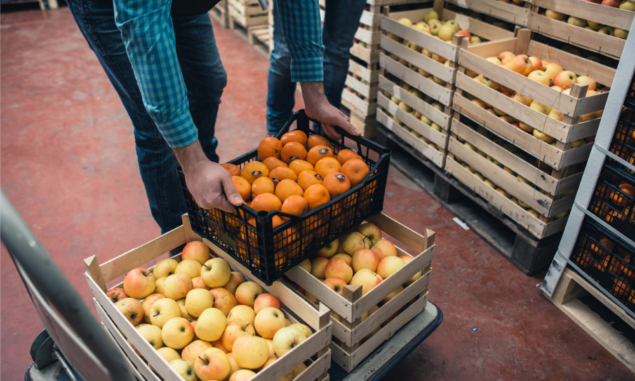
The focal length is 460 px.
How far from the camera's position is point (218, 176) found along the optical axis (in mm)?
1423

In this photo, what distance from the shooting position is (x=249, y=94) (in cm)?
438

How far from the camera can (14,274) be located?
2391mm

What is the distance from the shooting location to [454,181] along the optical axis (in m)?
2.81

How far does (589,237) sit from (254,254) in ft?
4.81

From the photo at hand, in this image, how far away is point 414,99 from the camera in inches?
116

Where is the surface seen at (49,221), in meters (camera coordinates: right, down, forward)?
(-1.62, 0.19, 2.79)

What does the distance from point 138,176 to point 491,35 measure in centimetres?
252

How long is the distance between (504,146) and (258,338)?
5.84 ft

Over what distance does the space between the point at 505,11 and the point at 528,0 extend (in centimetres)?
19

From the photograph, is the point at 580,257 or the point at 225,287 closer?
the point at 225,287

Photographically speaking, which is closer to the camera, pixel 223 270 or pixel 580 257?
pixel 223 270

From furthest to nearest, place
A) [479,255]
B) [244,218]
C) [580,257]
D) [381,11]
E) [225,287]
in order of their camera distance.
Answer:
[381,11], [479,255], [580,257], [225,287], [244,218]

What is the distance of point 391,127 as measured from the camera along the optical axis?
323 cm

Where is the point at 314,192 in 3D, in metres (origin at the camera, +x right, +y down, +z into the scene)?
(-0.01, 0.01, 1.54)

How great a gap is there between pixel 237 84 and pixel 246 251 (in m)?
3.34

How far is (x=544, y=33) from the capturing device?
98.7 inches

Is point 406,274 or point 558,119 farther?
point 558,119

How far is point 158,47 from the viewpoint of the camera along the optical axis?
1.32 m

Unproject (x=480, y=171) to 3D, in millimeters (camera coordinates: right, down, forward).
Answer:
(913, -105, 2588)

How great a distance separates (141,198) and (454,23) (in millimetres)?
2326

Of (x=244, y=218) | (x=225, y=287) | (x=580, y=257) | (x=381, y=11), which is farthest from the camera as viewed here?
(x=381, y=11)

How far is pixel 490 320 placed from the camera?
7.01 ft
